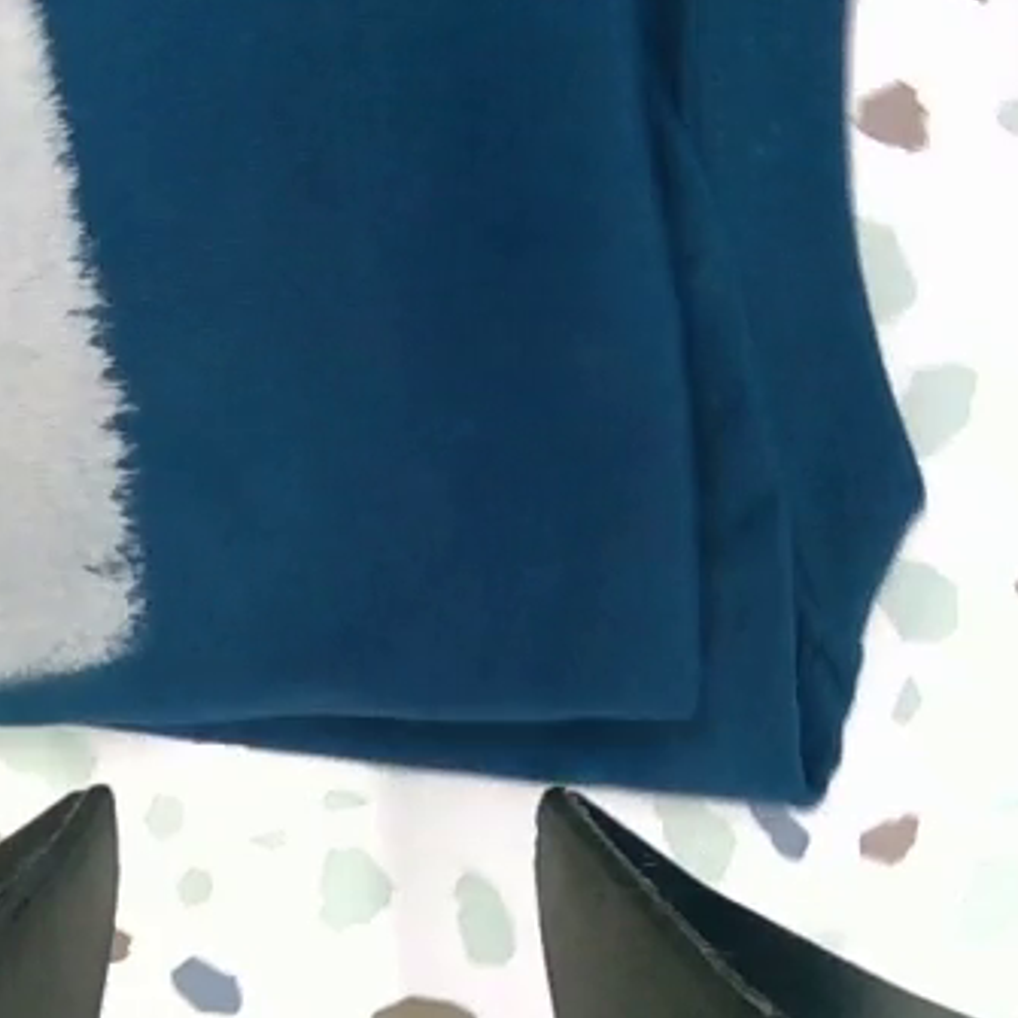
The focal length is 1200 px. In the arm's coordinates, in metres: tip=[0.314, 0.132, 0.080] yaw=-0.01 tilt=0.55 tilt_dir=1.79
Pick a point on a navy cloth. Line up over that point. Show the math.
Navy cloth: at (515, 460)
Going straight down, the gripper lands at: (365, 697)
Error right in the image: about 0.023 m
Error up in the image: about 0.039 m
Image right, in the arm's axes = (cos(yaw), sin(yaw)) = (cos(-0.01), sin(-0.01)) = (1.000, -0.010)
Image up, in the arm's axes = (-sin(yaw), cos(yaw)) = (0.010, 1.000)
Move = error right * image right + error up * image up = 0.023 * (1.000, -0.010) + 0.039 * (0.010, 1.000) = (0.023, 0.039) m
Target = tip + move = (0.314, 0.132) + (0.023, 0.039) = (0.337, 0.171) m
Length of the move = sqrt(0.023^2 + 0.039^2) = 0.045 m
Lined up before the move (within 0.02 m)? 0.045 >= 0.02, so no
